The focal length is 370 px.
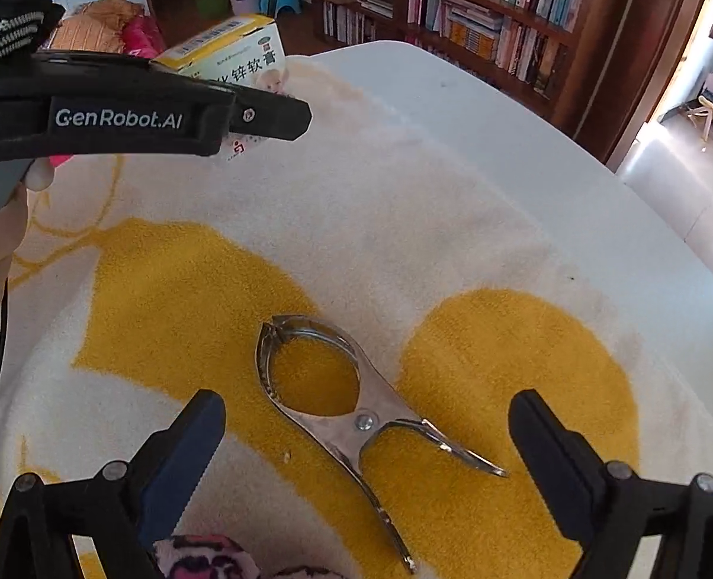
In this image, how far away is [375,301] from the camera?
0.17 metres

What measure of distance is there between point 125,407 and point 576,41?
3.779 ft

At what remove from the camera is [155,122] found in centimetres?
7.6

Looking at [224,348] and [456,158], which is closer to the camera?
[224,348]

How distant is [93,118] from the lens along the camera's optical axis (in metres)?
0.06

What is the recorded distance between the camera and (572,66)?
2.450 ft

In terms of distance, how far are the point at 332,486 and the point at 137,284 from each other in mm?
145

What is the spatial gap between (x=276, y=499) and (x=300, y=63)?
350 millimetres

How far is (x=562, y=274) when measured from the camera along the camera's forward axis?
18.6 cm

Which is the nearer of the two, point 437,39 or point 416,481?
point 416,481

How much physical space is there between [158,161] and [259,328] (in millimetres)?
165

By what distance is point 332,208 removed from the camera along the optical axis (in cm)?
20.5

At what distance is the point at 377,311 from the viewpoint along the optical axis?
0.17 meters

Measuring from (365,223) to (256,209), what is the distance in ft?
0.21

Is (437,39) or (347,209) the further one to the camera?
(437,39)

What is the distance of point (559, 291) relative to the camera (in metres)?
0.18

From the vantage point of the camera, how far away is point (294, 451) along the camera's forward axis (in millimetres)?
137

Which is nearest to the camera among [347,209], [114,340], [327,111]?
[114,340]

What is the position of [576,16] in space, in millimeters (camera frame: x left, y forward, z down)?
(-580, 626, -733)

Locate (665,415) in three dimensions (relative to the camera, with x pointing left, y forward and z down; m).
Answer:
(-0.172, 0.139, 0.071)

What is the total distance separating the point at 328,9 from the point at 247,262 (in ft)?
6.89

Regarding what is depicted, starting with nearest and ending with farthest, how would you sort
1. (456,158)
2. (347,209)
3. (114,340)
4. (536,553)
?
(536,553)
(114,340)
(347,209)
(456,158)

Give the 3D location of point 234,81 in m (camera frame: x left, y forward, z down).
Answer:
(0.047, 0.118, -0.080)
